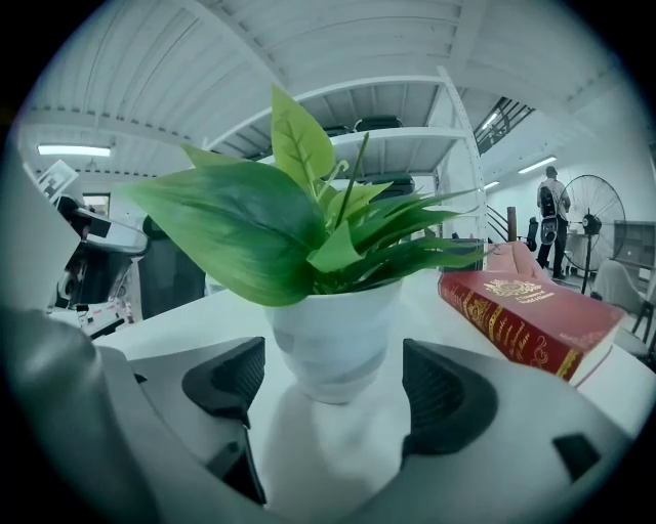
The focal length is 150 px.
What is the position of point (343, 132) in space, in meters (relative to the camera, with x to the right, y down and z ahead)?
(0.079, -0.832, 0.813)

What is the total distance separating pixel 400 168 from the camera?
1.077 meters

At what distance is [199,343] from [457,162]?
162.7cm

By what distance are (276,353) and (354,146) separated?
3.287 ft

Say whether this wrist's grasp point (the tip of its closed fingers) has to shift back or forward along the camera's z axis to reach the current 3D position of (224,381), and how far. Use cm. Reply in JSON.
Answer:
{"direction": "back", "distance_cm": 6.0}

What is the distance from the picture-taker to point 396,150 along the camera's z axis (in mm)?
807

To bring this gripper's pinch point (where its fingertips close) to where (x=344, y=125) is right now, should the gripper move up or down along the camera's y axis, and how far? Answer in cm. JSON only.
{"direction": "up", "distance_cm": 93.9}

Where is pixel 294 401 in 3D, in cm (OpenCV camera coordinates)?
(-3.2, 12.3, 10.8)

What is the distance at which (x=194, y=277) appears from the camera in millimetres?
607

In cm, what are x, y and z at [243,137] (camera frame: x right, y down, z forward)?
(-76.8, -109.8, 102.5)

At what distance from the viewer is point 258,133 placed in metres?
1.024

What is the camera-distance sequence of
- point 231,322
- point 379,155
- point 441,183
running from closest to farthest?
point 231,322
point 379,155
point 441,183

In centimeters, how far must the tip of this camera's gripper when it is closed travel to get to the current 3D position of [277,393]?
8.3

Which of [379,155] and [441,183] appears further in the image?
[441,183]

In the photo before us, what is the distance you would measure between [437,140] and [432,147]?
0.319 ft

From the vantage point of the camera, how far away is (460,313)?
0.648 ft

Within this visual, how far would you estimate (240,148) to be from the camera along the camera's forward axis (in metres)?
1.180

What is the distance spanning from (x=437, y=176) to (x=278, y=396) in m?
1.585

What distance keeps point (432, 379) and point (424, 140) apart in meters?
1.062

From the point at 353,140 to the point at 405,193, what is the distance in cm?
40.4

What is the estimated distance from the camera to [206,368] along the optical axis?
0.136ft

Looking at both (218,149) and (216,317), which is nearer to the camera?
(216,317)

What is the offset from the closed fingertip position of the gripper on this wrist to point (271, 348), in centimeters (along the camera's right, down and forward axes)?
(-7.4, 6.2, 7.8)

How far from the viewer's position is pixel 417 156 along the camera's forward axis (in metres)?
0.849

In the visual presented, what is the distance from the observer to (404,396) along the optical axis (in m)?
0.101

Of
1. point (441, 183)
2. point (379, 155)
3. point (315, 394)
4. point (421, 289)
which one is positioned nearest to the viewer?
point (315, 394)

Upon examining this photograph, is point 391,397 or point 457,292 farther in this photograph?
point 457,292
